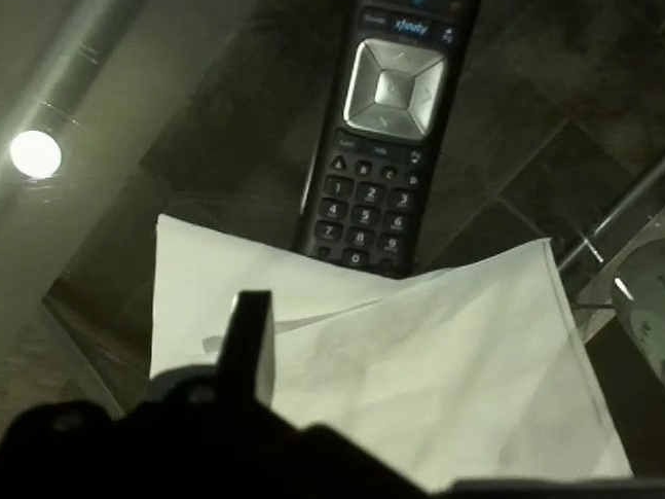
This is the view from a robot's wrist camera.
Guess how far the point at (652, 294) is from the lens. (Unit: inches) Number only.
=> 12.3
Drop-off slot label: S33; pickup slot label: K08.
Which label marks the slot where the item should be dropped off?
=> S33
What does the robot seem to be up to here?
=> Possibly reaching for the white sheet
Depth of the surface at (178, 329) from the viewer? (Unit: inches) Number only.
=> 13.7
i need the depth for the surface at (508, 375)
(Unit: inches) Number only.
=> 13.8
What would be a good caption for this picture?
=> A dark gripper hovers above a glass table with a remote control and a white sheet on it.
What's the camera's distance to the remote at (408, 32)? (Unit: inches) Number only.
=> 10.5
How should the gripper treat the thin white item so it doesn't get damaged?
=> Pinch it gently by an edge so it doesn't tear or crumple further.
